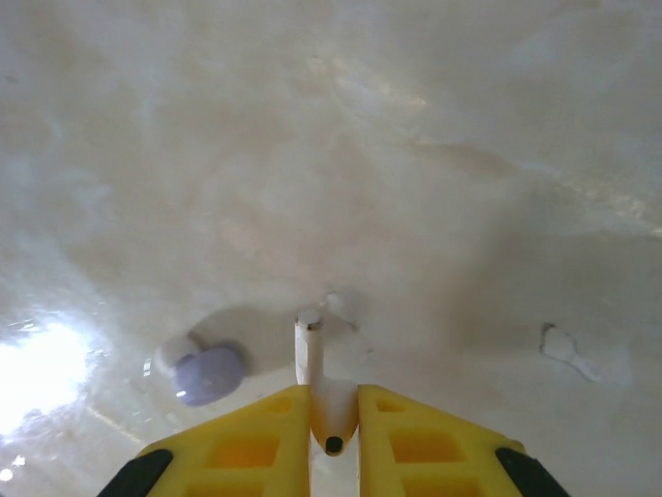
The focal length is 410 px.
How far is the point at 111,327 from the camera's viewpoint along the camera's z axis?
136mm

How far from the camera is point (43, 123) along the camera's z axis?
0.386 feet

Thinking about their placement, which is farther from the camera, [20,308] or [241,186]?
[20,308]

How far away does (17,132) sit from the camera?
0.401 feet

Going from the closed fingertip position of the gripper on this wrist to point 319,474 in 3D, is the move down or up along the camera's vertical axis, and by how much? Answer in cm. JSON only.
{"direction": "down", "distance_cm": 3.3}

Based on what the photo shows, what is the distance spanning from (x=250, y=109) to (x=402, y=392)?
0.080 m

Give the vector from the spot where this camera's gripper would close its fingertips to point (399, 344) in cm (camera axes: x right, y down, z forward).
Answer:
(1.7, -1.2, 0.9)

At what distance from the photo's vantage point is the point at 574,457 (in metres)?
0.096

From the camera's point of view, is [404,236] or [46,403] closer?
[404,236]

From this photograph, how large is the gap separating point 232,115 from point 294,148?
1.8cm

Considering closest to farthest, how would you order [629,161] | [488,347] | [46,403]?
[629,161] → [488,347] → [46,403]

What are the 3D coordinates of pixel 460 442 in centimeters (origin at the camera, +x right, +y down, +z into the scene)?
(2.1, 3.1, 6.7)

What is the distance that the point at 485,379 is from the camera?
0.097m

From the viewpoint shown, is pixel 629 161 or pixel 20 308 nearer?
pixel 629 161

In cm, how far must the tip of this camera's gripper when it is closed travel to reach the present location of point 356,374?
1.7

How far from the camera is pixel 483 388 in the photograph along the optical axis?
0.322 ft

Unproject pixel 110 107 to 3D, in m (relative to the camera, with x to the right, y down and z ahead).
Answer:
(-0.059, -0.039, 0.108)

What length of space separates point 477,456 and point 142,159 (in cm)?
10.5

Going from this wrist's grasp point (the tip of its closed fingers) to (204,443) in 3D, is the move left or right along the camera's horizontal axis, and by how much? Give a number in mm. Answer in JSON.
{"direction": "left", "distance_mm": 22}

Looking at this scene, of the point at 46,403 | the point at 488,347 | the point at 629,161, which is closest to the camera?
the point at 629,161

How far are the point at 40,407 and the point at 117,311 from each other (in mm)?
74

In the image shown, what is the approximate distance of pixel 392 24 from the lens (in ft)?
0.263

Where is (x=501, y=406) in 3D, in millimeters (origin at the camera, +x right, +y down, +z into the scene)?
(41, 37, 98)

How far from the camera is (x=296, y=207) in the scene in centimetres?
10.0

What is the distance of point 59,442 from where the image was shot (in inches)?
6.67

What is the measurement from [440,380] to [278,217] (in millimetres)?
57

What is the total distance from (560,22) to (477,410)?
0.085m
